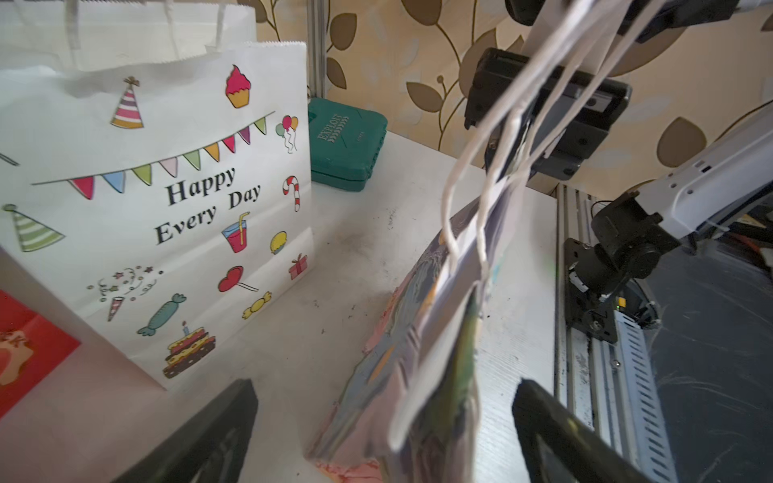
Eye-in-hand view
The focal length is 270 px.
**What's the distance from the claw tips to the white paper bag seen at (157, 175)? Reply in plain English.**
Straight-line range from the fingertips to the white paper bag seen at (157, 175): 19.7 cm.

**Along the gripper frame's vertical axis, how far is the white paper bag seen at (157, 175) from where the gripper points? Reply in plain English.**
In the tool frame, the vertical correction needed to align with the white paper bag seen at (157, 175) is 4.3 cm up.

